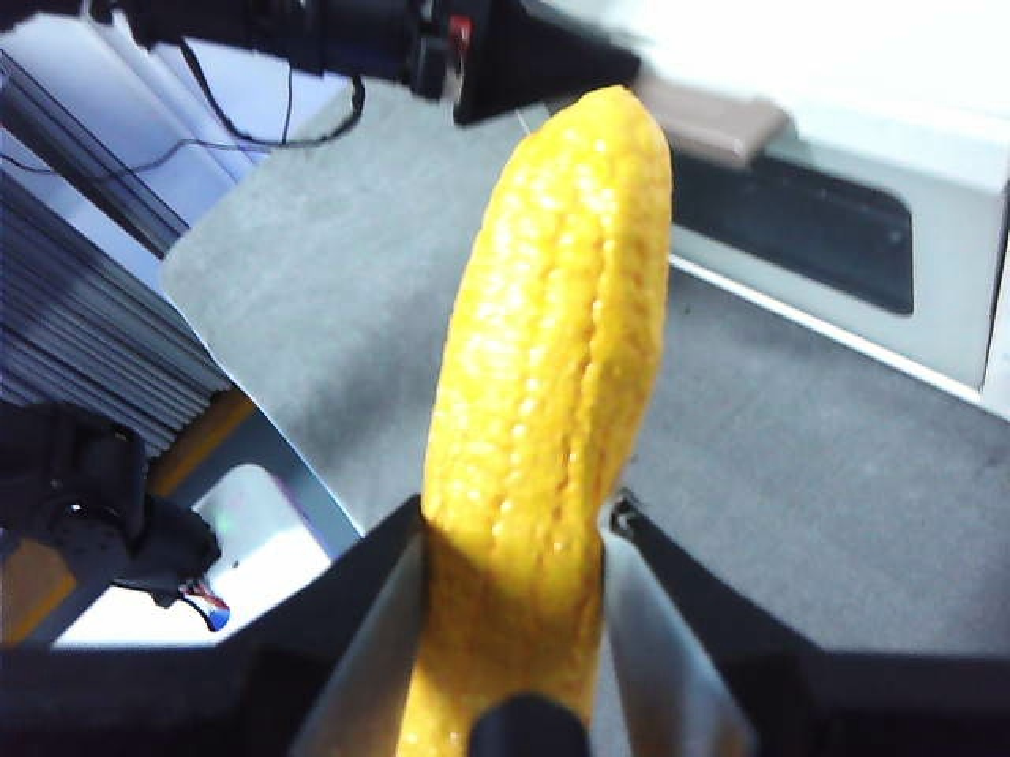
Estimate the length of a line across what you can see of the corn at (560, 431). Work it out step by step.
Physical span: about 3.4 cm
Opposite edges: (434, 407), (634, 446)
Span in pixels = sqrt((634 - 434)^2 + (446 - 407)^2) = 204 px
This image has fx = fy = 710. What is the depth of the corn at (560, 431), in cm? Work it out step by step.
Depth = focal length * physical span / span in pixels = 710 * 3.4 / 204 = 11.8 cm
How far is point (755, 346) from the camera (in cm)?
44.6
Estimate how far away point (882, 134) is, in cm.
26.4
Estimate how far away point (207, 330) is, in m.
0.691
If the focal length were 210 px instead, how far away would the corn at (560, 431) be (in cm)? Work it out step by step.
Depth = focal length * physical span / span in pixels = 210 * 3.4 / 204 = 3.5 cm
